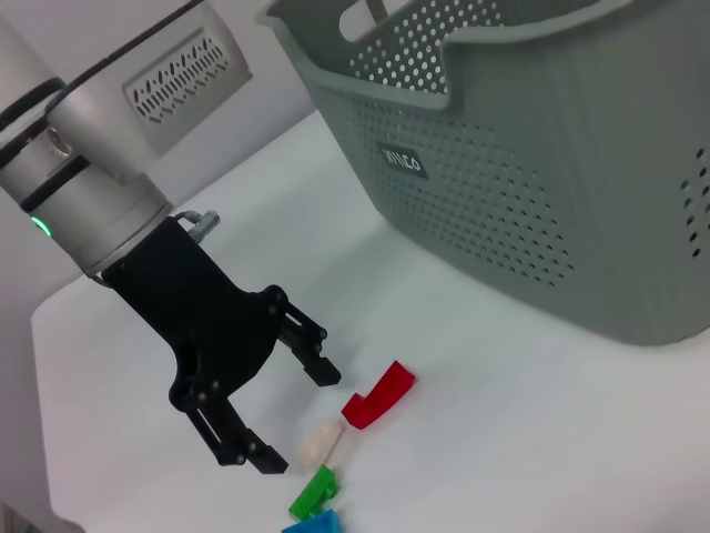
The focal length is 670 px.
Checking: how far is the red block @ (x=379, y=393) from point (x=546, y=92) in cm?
22
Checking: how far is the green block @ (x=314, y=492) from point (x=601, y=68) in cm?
26
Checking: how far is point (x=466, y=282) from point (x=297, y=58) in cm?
20
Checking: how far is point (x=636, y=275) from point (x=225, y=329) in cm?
21
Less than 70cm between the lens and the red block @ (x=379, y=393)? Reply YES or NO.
YES.
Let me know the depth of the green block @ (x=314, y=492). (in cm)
38
